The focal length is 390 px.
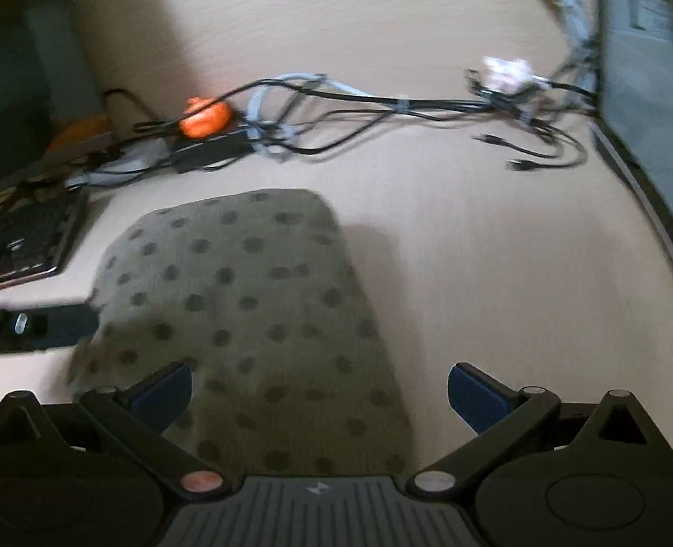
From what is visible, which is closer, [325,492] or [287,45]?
[325,492]

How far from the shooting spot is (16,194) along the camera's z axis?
21.05 inches

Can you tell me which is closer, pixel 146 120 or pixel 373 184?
pixel 373 184

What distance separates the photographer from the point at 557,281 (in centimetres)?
23.5

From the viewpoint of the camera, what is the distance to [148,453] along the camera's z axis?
2.41 inches

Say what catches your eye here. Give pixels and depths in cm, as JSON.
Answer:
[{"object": "pale wood-grain table", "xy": [499, 285], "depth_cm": 24.5}]

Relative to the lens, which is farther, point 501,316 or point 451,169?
point 451,169

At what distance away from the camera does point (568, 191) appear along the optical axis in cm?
29.0

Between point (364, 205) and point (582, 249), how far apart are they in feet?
0.59

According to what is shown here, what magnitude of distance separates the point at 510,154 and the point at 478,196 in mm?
73

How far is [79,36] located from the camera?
29.0 cm

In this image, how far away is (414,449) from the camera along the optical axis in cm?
18.4

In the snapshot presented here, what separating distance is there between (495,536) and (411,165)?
0.35 m

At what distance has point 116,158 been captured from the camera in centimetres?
49.6

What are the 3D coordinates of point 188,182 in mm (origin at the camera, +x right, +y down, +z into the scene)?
(-174, -109, 443)

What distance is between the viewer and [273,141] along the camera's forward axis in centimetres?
38.1

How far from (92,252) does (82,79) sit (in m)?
0.19

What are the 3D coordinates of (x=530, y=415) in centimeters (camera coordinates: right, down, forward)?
(4.3, 3.1, 7.6)
